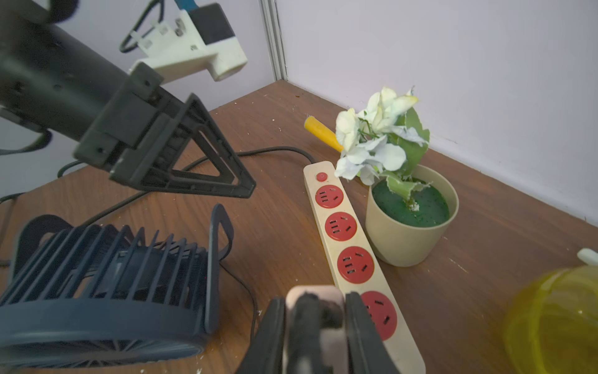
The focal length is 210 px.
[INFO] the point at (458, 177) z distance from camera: 32.2 cm.
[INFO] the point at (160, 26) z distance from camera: 16.8 cm.
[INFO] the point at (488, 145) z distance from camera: 32.5 cm.
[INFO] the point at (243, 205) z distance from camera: 32.6 cm.
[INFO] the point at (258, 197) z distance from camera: 33.2 cm.
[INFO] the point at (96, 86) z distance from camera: 13.9 cm.
